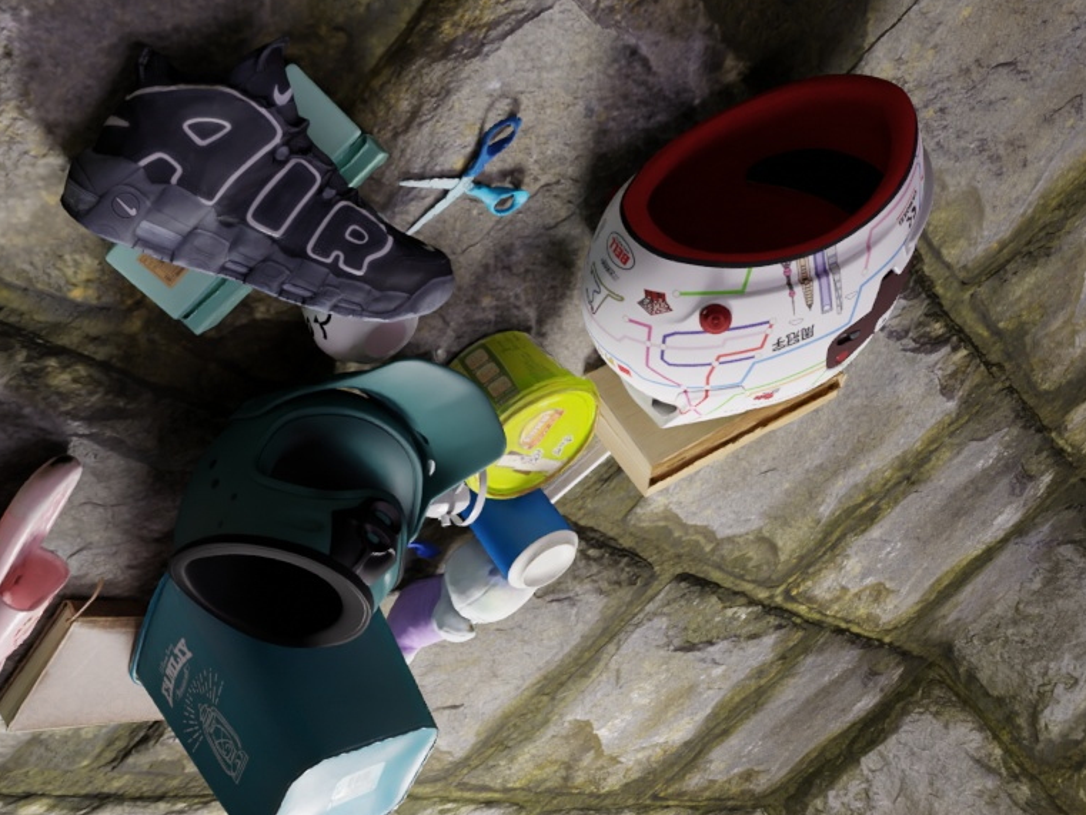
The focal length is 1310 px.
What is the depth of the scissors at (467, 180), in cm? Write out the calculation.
Edge pixels: (411, 224), (528, 200)
Real span parallel to the image plane ~ 9.4 cm
Apparent span = sqrt((528 - 411)**2 + (224 - 200)**2) = 119 px
Depth = focal length * real span / apparent span = 1310 * 9.4 / 119 = 103.5 cm
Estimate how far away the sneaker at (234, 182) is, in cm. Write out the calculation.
Edge pixels: (70, 162), (455, 281)
Real span parallel to the image plane ~ 25.6 cm
Apparent span = sqrt((455 - 70)**2 + (281 - 162)**2) = 403 px
Depth = focal length * real span / apparent span = 1310 * 25.6 / 403 = 83.2 cm
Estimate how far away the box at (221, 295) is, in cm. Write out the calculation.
Edge pixels: (339, 107), (151, 301)
Real span parallel to the image plane ~ 19.0 cm
Apparent span = sqrt((339 - 151)**2 + (301 - 107)**2) = 270 px
Depth = focal length * real span / apparent span = 1310 * 19.0 / 270 = 92.2 cm
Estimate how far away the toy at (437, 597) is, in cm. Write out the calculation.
Edge pixels: (399, 649), (496, 569)
Real span parallel to the image plane ~ 13.2 cm
Apparent span = sqrt((496 - 399)**2 + (649 - 569)**2) = 126 px
Depth = focal length * real span / apparent span = 1310 * 13.2 / 126 = 137.2 cm
